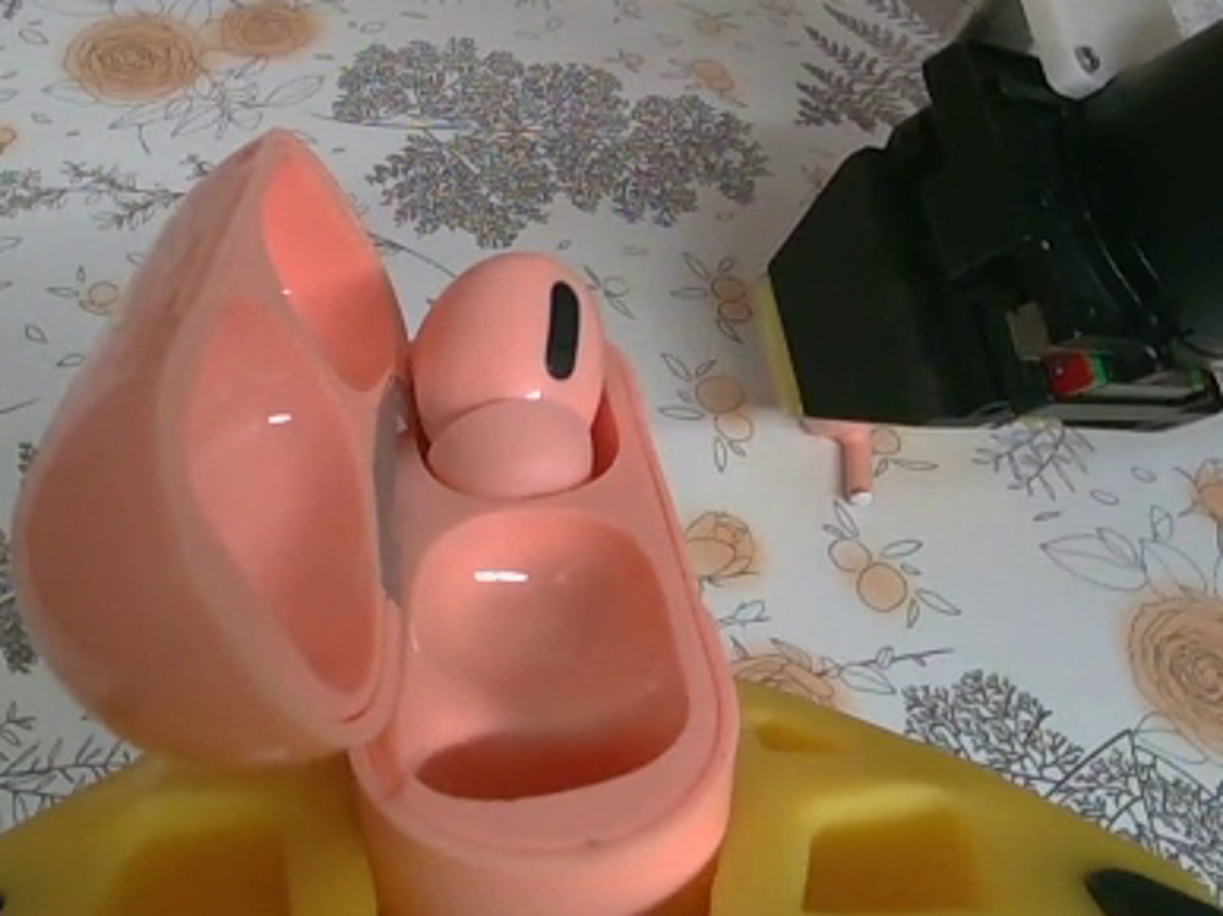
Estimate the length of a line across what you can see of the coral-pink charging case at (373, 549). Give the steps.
Actual span: about 4.0 cm
Opposite edges: (91, 361), (728, 785)
Span in pixels = sqrt((728 - 91)^2 + (785 - 361)^2) = 765 px
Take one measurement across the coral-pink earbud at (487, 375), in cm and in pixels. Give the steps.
Actual span: about 1.4 cm
Opposite edges: (412, 375), (602, 375)
Span in pixels = 602 - 412 = 190 px
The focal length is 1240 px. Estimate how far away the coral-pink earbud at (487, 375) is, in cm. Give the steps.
Depth = focal length * actual span / span in pixels = 1240 * 1.4 / 190 = 9.1 cm
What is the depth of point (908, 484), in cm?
30.4
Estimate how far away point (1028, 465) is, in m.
0.313
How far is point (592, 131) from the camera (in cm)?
37.5
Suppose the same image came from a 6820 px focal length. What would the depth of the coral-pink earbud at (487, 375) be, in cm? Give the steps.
Depth = focal length * actual span / span in pixels = 6820 * 1.4 / 190 = 50.3 cm
